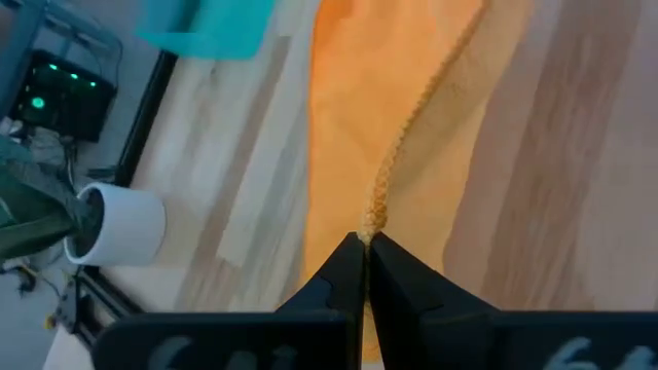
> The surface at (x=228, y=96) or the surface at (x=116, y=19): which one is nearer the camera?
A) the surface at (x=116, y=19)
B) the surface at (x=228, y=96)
B
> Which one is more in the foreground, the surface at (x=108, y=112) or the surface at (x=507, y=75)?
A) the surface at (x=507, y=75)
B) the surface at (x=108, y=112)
A
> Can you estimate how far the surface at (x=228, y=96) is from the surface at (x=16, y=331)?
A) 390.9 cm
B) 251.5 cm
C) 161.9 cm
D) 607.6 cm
B
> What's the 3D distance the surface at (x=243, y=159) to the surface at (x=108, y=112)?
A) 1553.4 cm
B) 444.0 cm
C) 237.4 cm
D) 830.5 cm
C
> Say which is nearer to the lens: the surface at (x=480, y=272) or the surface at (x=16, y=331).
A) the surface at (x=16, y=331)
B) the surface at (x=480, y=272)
B
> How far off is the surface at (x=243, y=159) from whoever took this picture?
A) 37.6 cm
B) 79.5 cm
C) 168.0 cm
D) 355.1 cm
A
